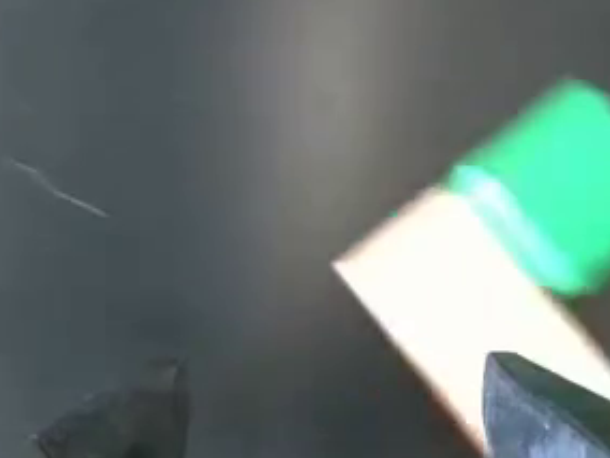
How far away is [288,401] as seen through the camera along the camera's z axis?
160 mm

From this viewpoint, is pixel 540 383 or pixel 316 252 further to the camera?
pixel 316 252

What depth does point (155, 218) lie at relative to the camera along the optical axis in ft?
0.551

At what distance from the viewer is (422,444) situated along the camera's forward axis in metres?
0.158

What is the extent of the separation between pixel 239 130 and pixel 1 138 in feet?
0.197

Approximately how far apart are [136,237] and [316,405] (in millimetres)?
59

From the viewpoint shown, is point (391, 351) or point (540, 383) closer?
point (540, 383)

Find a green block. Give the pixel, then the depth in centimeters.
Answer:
[578, 185], 13.4 centimeters

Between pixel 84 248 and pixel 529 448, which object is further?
pixel 84 248

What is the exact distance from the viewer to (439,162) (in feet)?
0.553

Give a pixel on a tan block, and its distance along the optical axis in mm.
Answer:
[460,302], 159 mm

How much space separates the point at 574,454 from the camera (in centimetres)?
8.0

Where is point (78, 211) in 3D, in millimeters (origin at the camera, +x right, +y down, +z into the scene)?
(-55, -4, 169)

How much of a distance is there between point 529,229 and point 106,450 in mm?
92

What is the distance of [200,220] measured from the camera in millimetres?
168

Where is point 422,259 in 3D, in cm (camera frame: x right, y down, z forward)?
(2.7, 0.7, 16.2)

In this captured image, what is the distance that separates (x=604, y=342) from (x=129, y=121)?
0.124 metres

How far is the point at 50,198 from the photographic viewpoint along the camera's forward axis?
0.169 m

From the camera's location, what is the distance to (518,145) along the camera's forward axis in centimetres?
13.6
